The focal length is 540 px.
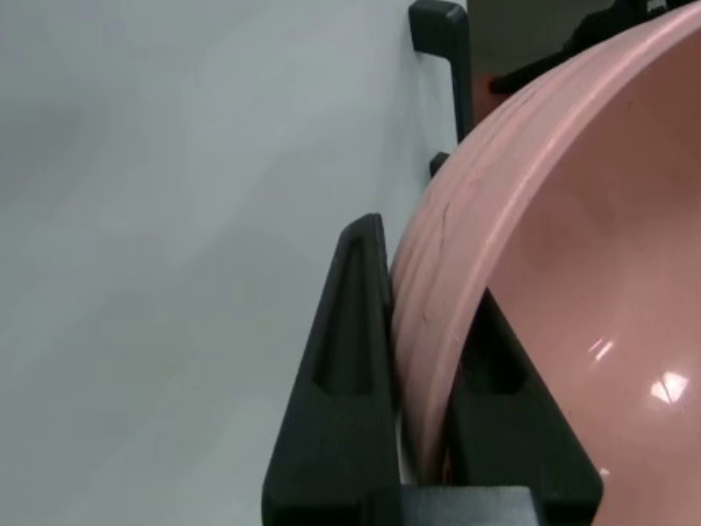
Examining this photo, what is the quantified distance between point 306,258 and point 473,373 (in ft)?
0.491

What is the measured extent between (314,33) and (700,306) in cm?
15.3

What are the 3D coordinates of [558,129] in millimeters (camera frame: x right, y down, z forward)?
(30, -19, 76)

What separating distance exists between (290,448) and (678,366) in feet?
0.447

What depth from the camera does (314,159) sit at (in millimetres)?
210

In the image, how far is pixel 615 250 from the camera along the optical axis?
15.1cm

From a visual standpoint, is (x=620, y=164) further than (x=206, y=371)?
No

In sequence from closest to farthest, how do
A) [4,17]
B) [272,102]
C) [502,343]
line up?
[502,343]
[4,17]
[272,102]

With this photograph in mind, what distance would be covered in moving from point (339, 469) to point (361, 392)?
0.047ft

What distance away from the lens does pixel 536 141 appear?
0.258 feet

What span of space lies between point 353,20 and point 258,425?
0.173 meters

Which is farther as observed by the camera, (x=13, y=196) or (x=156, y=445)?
(x=156, y=445)

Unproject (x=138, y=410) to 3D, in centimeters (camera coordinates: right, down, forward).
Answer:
(-7.3, 5.1, 18.4)

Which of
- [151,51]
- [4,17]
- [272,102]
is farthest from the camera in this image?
[272,102]

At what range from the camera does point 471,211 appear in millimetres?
83

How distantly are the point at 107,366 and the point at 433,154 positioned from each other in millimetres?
186

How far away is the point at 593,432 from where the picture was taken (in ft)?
0.504

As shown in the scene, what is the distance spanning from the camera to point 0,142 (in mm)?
126

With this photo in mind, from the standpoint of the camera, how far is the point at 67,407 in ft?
0.535

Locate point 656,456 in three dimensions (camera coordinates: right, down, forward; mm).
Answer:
(89, 56, 152)

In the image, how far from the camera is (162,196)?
164 mm

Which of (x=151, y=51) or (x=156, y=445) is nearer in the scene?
(x=151, y=51)

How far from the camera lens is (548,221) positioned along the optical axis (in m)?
0.142
